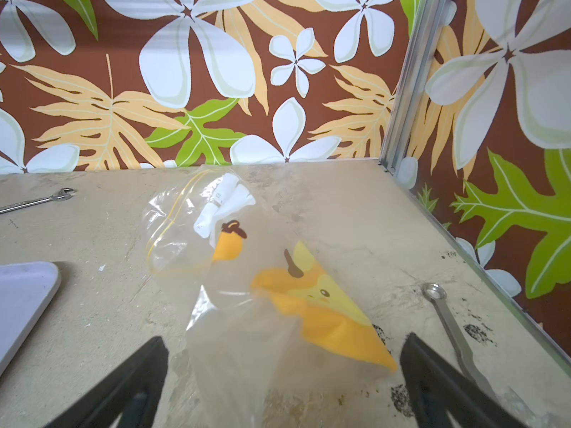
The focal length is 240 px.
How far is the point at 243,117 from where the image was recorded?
0.452 meters

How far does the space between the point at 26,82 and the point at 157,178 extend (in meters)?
0.240

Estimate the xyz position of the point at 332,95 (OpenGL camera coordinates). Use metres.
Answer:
(0.088, 0.207, -0.452)

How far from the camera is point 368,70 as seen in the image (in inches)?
17.17

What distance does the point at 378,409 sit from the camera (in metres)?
0.171

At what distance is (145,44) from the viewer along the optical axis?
373 millimetres

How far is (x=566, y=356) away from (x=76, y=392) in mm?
443

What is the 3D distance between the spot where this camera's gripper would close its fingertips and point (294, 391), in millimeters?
110

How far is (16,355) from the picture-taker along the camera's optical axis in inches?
7.50

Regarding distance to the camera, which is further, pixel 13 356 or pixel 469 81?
pixel 469 81

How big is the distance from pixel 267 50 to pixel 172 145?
238mm

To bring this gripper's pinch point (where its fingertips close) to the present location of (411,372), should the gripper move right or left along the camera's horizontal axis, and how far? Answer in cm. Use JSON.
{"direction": "right", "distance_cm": 4.7}

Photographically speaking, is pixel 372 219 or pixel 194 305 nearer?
pixel 194 305

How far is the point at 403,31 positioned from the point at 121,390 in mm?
540

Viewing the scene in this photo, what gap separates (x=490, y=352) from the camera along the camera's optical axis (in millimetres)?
202

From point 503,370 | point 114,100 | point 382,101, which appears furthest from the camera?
point 382,101

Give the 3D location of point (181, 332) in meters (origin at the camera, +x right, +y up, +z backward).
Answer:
(-0.090, -0.097, -0.209)

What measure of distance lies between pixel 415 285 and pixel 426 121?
0.312m

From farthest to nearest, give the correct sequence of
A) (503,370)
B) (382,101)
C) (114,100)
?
(382,101)
(114,100)
(503,370)

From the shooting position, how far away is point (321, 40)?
401mm

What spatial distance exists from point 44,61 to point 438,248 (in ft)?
2.044

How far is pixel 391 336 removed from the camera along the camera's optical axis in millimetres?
212

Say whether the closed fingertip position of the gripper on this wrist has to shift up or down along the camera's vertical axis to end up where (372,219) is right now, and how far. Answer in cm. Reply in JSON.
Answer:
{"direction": "up", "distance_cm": 4.3}

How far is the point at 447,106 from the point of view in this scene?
38.7 cm

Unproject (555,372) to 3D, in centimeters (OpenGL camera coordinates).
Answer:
(21.4, -11.7, -19.3)

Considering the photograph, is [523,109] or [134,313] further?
[523,109]

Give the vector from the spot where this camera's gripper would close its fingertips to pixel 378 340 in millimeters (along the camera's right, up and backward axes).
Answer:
(79, -49, -108)
